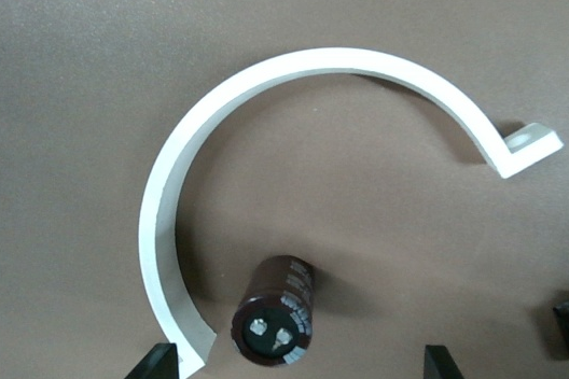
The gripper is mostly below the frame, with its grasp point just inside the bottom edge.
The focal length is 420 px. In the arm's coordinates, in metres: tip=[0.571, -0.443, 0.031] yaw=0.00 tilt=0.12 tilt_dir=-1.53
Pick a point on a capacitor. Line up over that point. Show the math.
Capacitor: at (273, 319)
Where the gripper would land: (305, 326)
Gap right in the picture ≈ -0.009 m
Gap up in the picture ≈ 0.027 m
Picture right, in the arm's axes = (cos(yaw), sin(yaw)) = (cos(0.00), sin(0.00)) = (1.000, 0.000)
Picture up, in the arm's axes = (-sin(yaw), cos(yaw)) = (0.000, 1.000)
Move = gap right * picture right + gap up * picture up = -0.009 * (1.000, 0.000) + 0.027 * (0.000, 1.000) = (-0.009, 0.027) m
Target = tip + move = (0.571, -0.443) + (-0.009, 0.027) = (0.562, -0.416) m
Distance to move = sqrt((-0.009)^2 + 0.027^2) = 0.028 m
Already lined up (within 0.02 m)? 0.028 >= 0.02, so no
